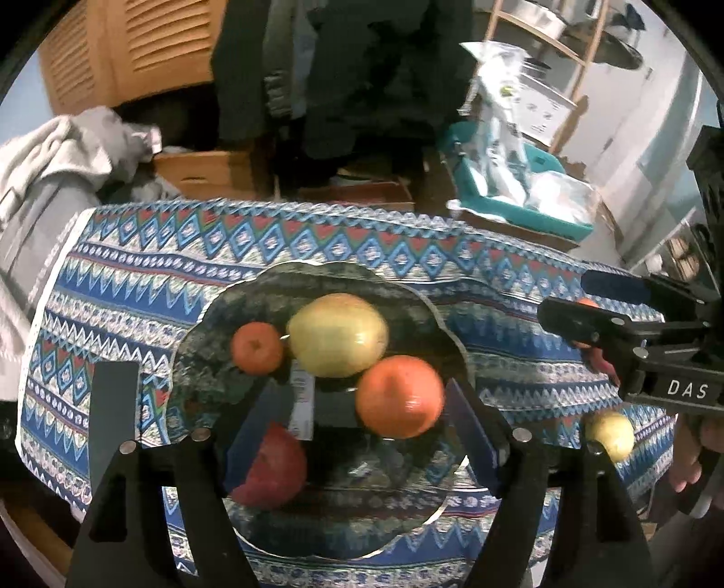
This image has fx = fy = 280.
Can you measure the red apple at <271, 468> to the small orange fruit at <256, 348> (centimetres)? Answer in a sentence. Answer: Measured in 3D, the distance from the red apple at <271, 468> to the small orange fruit at <256, 348> is 9.5 centimetres.
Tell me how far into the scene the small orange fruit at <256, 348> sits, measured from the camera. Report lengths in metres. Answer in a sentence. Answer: The estimated depth of the small orange fruit at <256, 348> from the camera is 0.209 metres.
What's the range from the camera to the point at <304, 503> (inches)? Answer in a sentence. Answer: From the lens, the point at <304, 503> is about 7.3 inches away.
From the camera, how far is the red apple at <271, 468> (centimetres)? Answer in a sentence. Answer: The z-distance from the camera to the red apple at <271, 468> is 15.3 centimetres.
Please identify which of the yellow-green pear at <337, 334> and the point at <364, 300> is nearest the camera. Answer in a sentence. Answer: Of the yellow-green pear at <337, 334> and the point at <364, 300>, the shallower in depth is the yellow-green pear at <337, 334>.
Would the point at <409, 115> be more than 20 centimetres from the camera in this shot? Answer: Yep.
